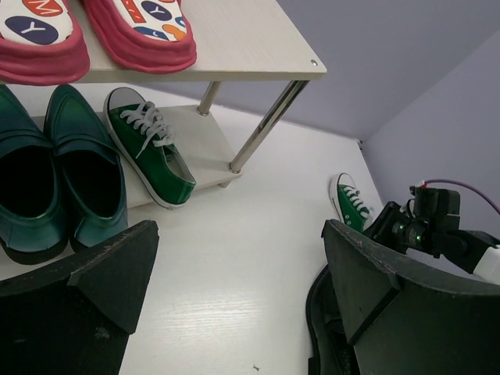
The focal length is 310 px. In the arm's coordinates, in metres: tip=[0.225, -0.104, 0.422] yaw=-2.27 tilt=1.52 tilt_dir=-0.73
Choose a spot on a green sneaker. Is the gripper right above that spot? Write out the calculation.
Green sneaker: at (139, 132)
Spot straight below the gripper: (122, 347)
Offset right in the image ≈ -0.061 m (as if seen from straight overhead; perspective puts the point's pixel right of the landing spot)
Offset up in the image ≈ 0.310 m
Image right, in the arm's axes = (cos(yaw), sin(yaw)) = (cos(-2.27), sin(-2.27)) = (-0.644, -0.765)
Image up, in the arm's axes = (-sin(yaw), cos(yaw)) = (0.765, -0.644)
Move = offset right × image right + offset up × image up = -0.061 × (-0.644, -0.765) + 0.310 × (0.765, -0.644) = (0.276, -0.153) m
Goal = tip + move = (0.225, -0.104) + (0.276, -0.153) = (0.501, -0.257) m
Length of the move = √(0.276² + (-0.153)²) = 0.316 m
Lined up (within 0.02 m)? 0.316 ≥ 0.02, so no
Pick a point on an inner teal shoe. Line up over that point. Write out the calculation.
Inner teal shoe: at (87, 159)
Spot straight below the gripper: (122, 347)
Offset right in the image ≈ -0.114 m
Offset up in the image ≈ 0.210 m
Image right, in the arm's axes = (cos(yaw), sin(yaw)) = (cos(-2.27), sin(-2.27)) = (-0.644, -0.765)
Image up, in the arm's axes = (-sin(yaw), cos(yaw)) = (0.765, -0.644)
Move = offset right × image right + offset up × image up = -0.114 × (-0.644, -0.765) + 0.210 × (0.765, -0.644) = (0.234, -0.048) m
Goal = tip + move = (0.225, -0.104) + (0.234, -0.048) = (0.459, -0.152) m
Length of the move = √(0.234² + (-0.048)²) = 0.239 m
Lined up to begin with (within 0.02 m)? 0.239 ≥ 0.02, so no
